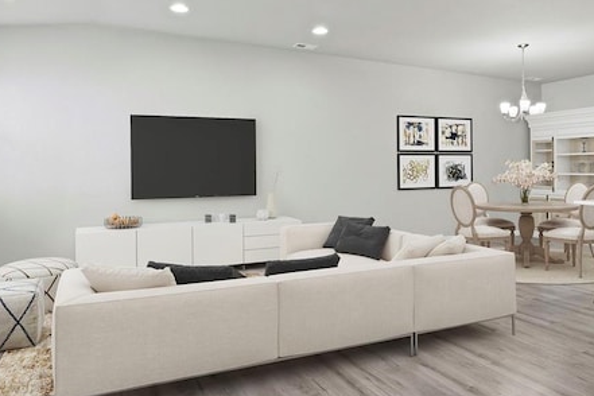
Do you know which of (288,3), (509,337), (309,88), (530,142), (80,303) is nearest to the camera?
(80,303)

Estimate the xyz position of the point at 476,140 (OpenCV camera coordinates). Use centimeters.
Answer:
(296, -96, 796)

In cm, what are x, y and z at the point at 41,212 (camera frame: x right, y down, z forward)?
(-275, 15, 510)

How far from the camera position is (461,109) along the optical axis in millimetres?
7808

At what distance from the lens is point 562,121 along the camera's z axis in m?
7.90

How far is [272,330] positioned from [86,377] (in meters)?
0.99

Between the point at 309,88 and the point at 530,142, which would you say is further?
the point at 530,142

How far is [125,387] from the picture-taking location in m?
2.43

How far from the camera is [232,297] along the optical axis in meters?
2.65

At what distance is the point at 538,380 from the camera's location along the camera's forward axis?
2890 millimetres

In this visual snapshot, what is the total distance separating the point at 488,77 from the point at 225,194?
16.5 ft

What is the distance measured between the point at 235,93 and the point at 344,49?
1577 mm

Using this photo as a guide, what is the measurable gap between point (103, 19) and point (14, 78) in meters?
1.12

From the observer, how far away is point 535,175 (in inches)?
241

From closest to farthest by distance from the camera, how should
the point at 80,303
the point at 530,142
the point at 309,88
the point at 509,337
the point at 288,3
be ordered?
the point at 80,303 < the point at 509,337 < the point at 288,3 < the point at 309,88 < the point at 530,142

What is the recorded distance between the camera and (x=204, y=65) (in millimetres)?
5774

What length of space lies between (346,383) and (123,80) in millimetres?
4170

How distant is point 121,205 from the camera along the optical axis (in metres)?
5.43

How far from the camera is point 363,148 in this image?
6911mm

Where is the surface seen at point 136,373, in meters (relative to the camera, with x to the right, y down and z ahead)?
(-0.81, 0.88, 2.44)

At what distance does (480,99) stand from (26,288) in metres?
7.13

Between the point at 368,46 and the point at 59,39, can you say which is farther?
the point at 368,46
